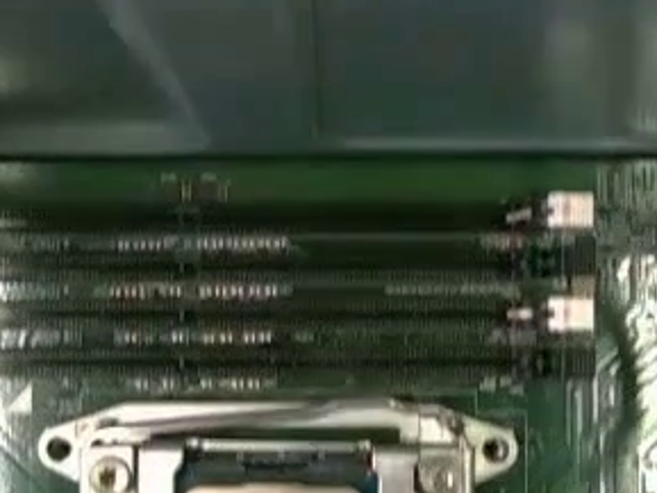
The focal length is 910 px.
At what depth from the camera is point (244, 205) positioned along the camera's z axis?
195 mm

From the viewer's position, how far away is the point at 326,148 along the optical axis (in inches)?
7.60

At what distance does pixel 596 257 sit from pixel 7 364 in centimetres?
12.9

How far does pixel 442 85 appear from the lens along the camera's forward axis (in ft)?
0.49

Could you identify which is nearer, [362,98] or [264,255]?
[362,98]

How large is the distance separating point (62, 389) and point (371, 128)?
0.283 feet

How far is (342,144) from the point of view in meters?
0.19

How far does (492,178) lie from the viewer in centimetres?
19.6

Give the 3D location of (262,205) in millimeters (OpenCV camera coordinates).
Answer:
(-14, -9, 195)

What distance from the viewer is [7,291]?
0.19 m

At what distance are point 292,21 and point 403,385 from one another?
95 millimetres

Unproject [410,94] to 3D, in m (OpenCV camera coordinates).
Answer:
(0.014, -0.026, 0.155)

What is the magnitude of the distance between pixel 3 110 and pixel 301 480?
0.10 meters

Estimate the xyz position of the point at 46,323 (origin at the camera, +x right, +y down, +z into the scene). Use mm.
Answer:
(-61, 17, 193)

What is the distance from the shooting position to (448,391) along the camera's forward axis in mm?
193

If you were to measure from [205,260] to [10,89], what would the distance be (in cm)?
5.5

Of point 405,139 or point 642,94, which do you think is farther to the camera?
point 405,139

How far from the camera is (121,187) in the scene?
0.20 m

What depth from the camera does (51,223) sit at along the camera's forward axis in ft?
0.64

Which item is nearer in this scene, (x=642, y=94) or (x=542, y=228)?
(x=642, y=94)

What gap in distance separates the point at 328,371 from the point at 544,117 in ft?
0.22
